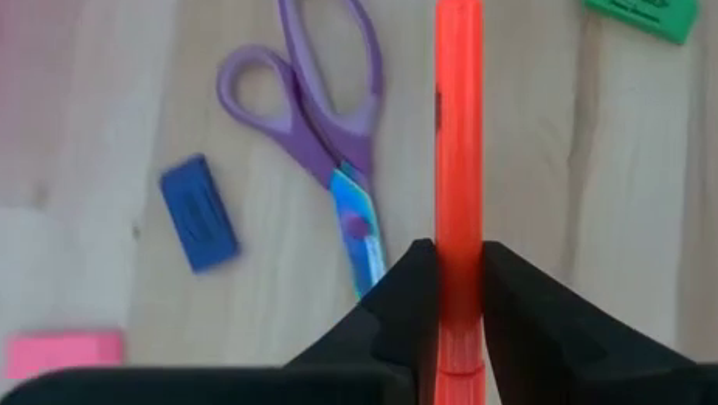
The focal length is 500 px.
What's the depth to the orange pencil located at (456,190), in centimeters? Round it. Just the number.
10
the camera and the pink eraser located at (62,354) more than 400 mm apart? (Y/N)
N
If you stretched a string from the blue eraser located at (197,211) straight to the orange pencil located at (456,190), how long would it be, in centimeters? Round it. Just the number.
16
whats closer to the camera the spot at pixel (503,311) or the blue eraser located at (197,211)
spot at pixel (503,311)
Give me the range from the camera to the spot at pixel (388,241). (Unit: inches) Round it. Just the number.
9
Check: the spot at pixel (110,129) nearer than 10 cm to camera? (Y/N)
N
